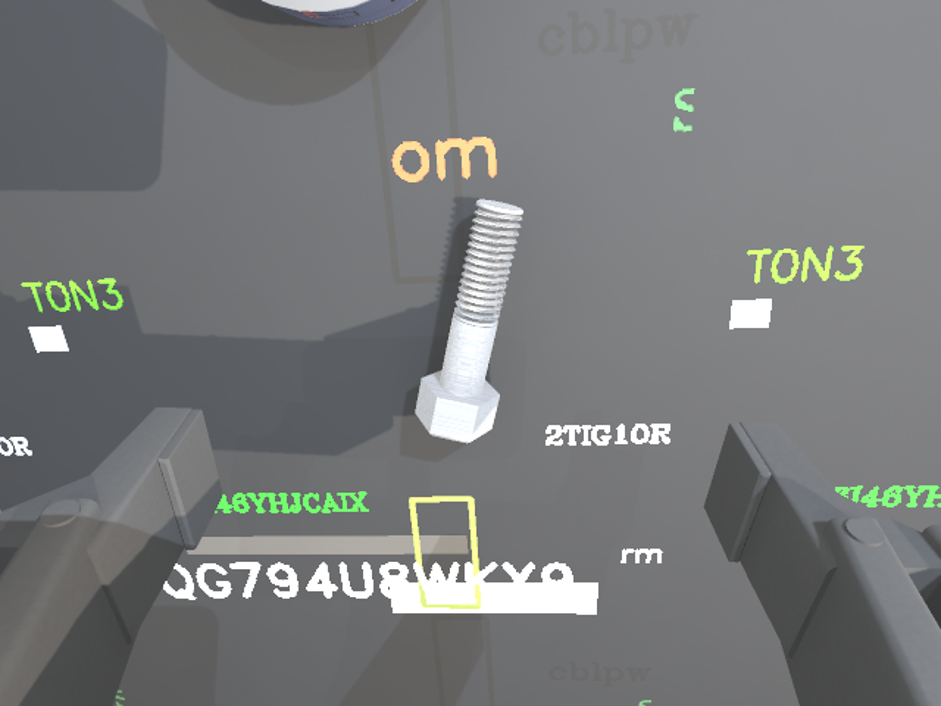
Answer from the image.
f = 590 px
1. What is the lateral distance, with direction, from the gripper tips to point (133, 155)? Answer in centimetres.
It comes to 11.5 centimetres to the left.
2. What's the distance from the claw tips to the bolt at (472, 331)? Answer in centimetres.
Around 8.9 centimetres to the bolt at (472, 331).
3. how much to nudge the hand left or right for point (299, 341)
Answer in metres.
Approximately 0.064 metres to the left.
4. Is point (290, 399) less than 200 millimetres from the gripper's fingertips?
Yep
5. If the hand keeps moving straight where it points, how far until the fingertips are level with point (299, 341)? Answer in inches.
About 4.3 inches.
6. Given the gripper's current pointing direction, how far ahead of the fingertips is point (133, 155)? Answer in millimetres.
Close to 123 millimetres.
